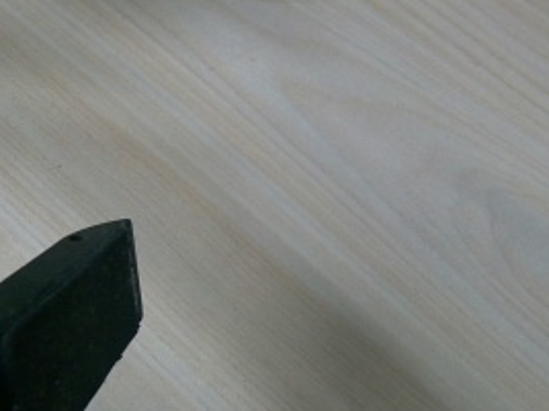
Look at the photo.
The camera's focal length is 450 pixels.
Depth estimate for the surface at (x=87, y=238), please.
8.5 centimetres
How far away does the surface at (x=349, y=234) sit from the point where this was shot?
15.5 centimetres
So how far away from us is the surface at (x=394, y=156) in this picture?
16.1 centimetres
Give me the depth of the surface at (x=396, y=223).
15.5 centimetres
